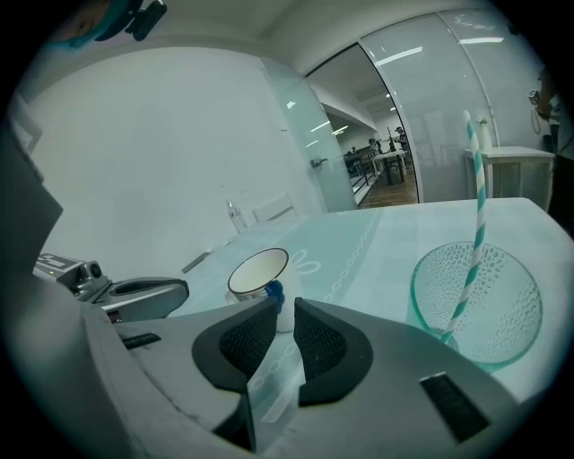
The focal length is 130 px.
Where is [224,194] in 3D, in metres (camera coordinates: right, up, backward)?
(-0.374, 0.207, -0.751)

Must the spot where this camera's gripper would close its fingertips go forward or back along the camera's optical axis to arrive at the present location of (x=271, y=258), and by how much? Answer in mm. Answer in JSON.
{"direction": "forward", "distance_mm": 52}

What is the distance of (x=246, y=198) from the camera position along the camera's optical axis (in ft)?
2.764

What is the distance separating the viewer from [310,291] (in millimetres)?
203

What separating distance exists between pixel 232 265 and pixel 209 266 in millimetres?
158

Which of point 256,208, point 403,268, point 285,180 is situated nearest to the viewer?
point 403,268

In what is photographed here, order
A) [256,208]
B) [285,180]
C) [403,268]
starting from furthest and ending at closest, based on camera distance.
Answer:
[285,180]
[256,208]
[403,268]

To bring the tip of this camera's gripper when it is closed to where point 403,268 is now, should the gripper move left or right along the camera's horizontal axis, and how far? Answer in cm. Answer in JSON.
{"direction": "right", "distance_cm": 17.6}

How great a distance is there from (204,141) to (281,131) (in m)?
0.680

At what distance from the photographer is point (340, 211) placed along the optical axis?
1.445 m

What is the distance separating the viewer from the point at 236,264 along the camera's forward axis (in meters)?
0.408

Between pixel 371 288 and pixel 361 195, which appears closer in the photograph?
pixel 371 288

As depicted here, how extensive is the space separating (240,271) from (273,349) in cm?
10.6

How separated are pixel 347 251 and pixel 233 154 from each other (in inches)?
34.87

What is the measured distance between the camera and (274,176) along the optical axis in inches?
39.21

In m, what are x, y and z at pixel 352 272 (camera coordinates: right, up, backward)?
(0.104, -0.070, -0.201)

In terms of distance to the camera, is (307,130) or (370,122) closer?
(307,130)

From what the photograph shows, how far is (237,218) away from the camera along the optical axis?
775 mm

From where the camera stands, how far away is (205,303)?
0.273 meters

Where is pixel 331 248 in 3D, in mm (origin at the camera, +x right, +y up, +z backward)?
(95, -41, -284)

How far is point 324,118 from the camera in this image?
4.570 ft

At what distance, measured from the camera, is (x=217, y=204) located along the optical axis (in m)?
0.724

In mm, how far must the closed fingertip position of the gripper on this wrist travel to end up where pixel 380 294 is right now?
137

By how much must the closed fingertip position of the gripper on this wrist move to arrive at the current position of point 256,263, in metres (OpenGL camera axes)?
(-0.031, 0.011, -0.059)

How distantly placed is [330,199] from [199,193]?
1.139m

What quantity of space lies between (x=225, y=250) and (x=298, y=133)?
1.200m

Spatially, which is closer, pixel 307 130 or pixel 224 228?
pixel 224 228
